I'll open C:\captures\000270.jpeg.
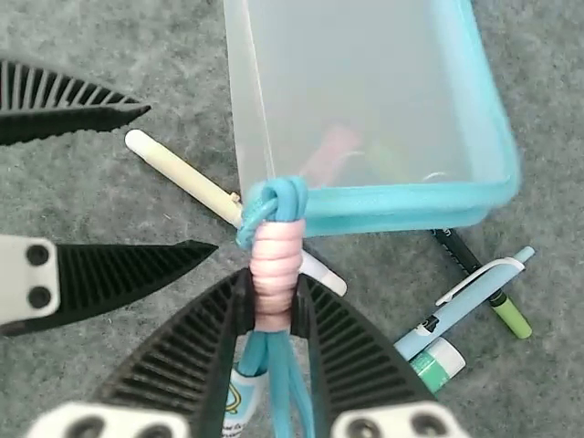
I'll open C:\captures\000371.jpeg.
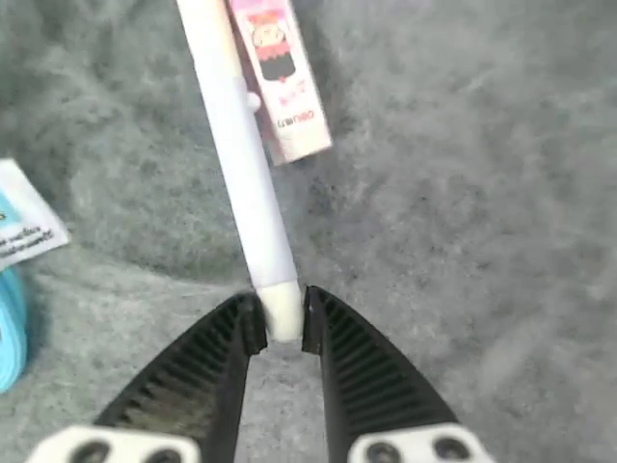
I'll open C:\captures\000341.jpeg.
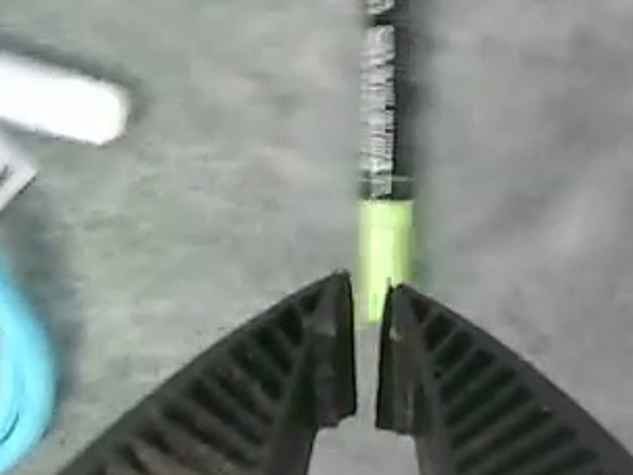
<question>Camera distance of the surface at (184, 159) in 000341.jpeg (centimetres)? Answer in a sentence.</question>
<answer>The camera sees the surface at (184, 159) in 000341.jpeg at a depth of 20 cm.</answer>
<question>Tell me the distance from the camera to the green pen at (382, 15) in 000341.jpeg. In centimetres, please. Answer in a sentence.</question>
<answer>From the lens, the green pen at (382, 15) in 000341.jpeg is about 19 cm away.</answer>
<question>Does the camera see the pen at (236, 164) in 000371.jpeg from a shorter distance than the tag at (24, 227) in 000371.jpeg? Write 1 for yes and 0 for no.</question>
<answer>1</answer>
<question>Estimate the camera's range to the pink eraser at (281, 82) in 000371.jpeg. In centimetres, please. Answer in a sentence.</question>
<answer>The photo places the pink eraser at (281, 82) in 000371.jpeg at a depth of 14 cm.</answer>
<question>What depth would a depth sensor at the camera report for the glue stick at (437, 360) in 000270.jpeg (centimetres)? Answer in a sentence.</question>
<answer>The distance from the camera to the glue stick at (437, 360) in 000270.jpeg comes out to 22 cm.</answer>
